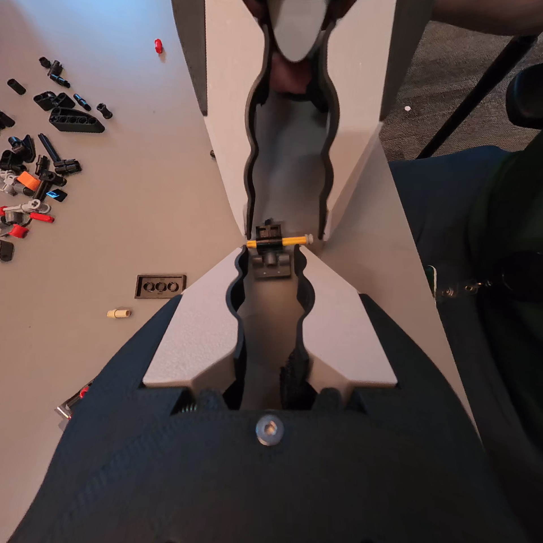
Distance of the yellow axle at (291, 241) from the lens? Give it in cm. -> Looking through the camera, the yellow axle at (291, 241) is about 13.6 cm away.
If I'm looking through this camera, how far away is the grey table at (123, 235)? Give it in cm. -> The camera sees the grey table at (123, 235) at a depth of 16.2 cm.
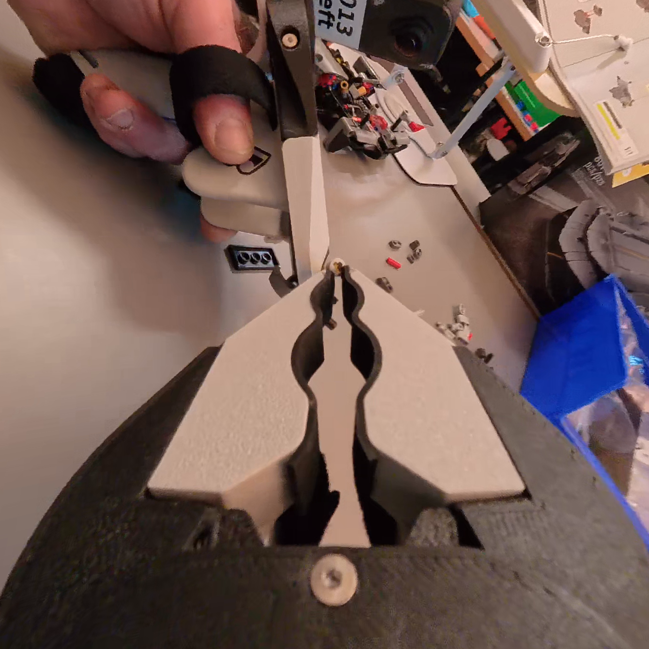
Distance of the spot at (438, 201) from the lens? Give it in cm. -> Looking through the camera, the spot at (438, 201) is about 49.2 cm away.
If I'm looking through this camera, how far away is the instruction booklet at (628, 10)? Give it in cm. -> The camera sees the instruction booklet at (628, 10) at a depth of 36.7 cm.
